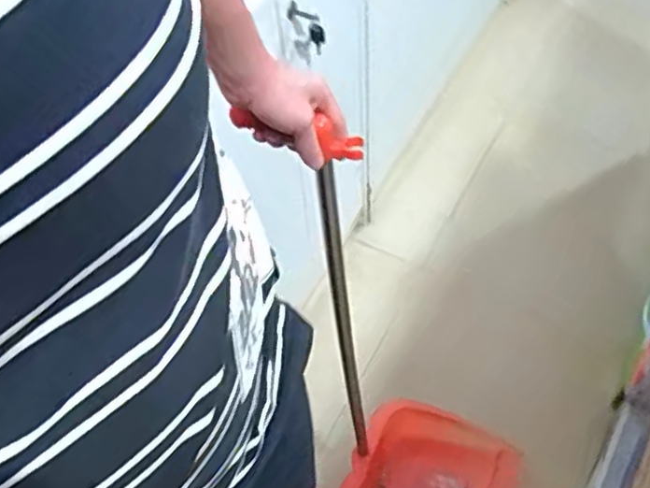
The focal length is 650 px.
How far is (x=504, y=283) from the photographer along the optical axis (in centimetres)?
178.0

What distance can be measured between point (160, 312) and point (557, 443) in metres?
1.325

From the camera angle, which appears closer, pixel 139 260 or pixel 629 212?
pixel 139 260

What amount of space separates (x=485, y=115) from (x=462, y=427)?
4.674ft

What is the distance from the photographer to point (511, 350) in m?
1.602

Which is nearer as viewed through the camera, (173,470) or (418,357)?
(173,470)

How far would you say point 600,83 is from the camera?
226.4cm

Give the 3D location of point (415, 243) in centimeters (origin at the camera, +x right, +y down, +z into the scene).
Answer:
(28.3, 0.3, 201.3)

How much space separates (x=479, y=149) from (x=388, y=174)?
0.321 m

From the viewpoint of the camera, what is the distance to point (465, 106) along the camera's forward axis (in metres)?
2.372

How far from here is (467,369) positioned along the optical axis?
1.614 metres

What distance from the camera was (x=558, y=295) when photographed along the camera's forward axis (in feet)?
5.409

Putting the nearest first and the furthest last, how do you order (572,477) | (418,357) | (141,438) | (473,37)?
1. (141,438)
2. (572,477)
3. (418,357)
4. (473,37)

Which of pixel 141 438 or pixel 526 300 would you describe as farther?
pixel 526 300

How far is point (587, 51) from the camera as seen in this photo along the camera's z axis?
91.68 inches

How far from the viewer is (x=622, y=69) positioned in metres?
2.252

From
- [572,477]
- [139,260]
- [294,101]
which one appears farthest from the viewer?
[572,477]

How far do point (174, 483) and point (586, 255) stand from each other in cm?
161.4

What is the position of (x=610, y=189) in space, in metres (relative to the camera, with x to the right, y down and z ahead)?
(0.843, -0.158, 1.897)

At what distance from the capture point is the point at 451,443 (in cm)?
118.7

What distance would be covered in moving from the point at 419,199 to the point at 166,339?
6.224ft

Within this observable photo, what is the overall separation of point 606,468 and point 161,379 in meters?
1.227

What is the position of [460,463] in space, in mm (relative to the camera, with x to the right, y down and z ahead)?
(257, 412, 1164)
